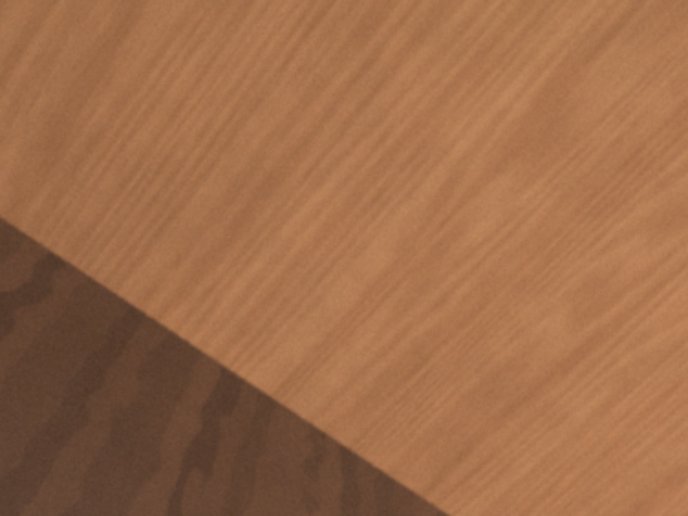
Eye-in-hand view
Guess how far the surface at (x=189, y=94) is from the lens. Roughly is fine. Answer: 375 millimetres
Work out how far the surface at (x=643, y=147) is from the camera's viewpoint. Roughly is fine. Answer: 368 millimetres
At what distance from the camera does the surface at (x=557, y=447) appear? Roughly is fine. Answer: 448 millimetres
distance from camera to the surface at (x=489, y=445)? Roughly is fine. Answer: 451 millimetres
The surface at (x=606, y=471) and the surface at (x=451, y=26): which of them is farther from the lens? Answer: the surface at (x=606, y=471)
Give the depth of the surface at (x=397, y=315) relative to the camera. Roughly is fine. Answer: 419 millimetres
I'd like to know the distance between the surface at (x=451, y=26) and the surface at (x=643, y=147). Roughly is fine. Answer: 110 millimetres
Estimate the distance that separates the surface at (x=489, y=445) and the surface at (x=557, y=447). Roughly is fine. Answer: 38 millimetres
